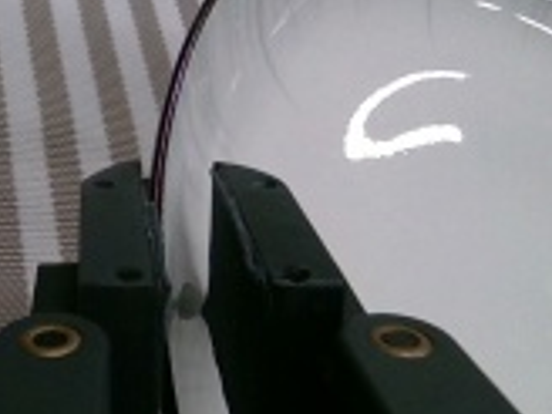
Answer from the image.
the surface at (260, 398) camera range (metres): 0.08
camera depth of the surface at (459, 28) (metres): 0.19
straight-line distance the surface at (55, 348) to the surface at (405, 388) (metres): 0.03
